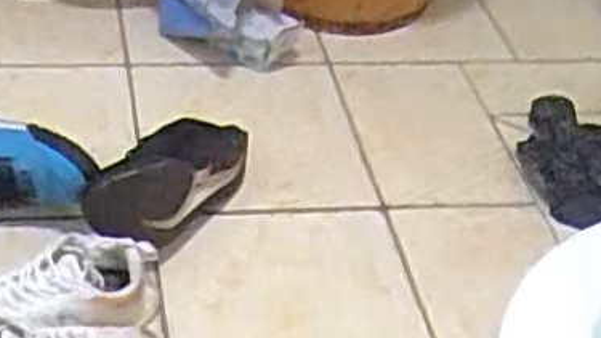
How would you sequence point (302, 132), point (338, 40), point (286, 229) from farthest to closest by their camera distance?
1. point (338, 40)
2. point (302, 132)
3. point (286, 229)

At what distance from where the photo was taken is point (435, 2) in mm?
1509

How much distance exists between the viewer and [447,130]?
1.366 m

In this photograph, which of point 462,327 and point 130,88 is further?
point 130,88

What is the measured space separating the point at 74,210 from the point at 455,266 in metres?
0.473

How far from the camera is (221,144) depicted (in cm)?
119.2

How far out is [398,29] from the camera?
4.961 feet

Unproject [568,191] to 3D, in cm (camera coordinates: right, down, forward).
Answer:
(34.9, 3.0, 133.6)

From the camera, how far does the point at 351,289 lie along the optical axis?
3.771 ft

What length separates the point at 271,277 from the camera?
1.124 m

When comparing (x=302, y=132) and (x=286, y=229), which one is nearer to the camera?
(x=286, y=229)

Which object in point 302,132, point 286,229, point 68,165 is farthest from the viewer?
point 302,132

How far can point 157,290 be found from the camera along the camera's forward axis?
3.443 feet

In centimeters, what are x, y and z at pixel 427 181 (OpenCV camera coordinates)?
(16.3, 1.7, 129.4)

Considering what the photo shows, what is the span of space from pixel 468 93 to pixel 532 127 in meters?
0.099

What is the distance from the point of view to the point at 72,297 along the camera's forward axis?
97.5 centimetres

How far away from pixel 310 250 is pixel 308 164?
0.145 metres

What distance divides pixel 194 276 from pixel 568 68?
0.696 meters

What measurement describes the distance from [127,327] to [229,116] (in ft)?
1.271

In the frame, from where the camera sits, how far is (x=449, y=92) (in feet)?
4.683

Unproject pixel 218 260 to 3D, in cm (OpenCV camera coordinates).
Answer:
(-9.5, 10.6, 111.2)

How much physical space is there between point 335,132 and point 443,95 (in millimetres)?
191

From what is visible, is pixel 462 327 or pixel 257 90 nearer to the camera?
pixel 462 327
